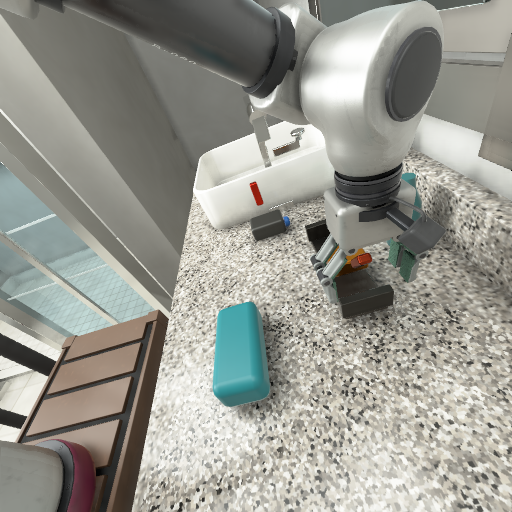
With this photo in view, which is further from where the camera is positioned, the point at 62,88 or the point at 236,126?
the point at 236,126

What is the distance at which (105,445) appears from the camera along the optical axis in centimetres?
38.9

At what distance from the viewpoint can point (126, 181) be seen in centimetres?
113.2

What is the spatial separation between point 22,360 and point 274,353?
2.037 feet

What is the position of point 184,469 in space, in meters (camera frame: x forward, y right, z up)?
(0.329, -0.096, -0.288)

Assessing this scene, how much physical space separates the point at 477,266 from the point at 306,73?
0.406 m

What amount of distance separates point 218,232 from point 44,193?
30.46 inches

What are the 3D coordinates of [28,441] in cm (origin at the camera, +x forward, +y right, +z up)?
(44.8, -41.8, -34.1)

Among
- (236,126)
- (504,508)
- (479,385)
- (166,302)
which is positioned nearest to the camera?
(504,508)

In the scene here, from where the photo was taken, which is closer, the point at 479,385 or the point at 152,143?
the point at 479,385

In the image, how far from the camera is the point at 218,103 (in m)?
2.004

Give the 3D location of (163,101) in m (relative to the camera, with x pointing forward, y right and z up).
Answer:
(1.956, -0.742, 1.239)

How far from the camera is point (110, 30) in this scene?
1483 mm

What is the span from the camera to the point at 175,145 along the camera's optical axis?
200.5cm

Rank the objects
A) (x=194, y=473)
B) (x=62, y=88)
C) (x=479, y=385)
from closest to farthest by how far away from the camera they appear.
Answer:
1. (x=479, y=385)
2. (x=194, y=473)
3. (x=62, y=88)

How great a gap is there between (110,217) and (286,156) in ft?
3.007

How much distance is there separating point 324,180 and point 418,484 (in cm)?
59.7

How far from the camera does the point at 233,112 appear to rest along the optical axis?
2.058m

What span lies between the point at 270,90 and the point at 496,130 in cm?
32.5

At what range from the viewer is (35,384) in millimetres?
1713

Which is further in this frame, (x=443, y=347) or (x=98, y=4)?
(x=443, y=347)

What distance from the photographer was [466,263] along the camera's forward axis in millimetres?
408

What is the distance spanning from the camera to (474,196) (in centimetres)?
37.3
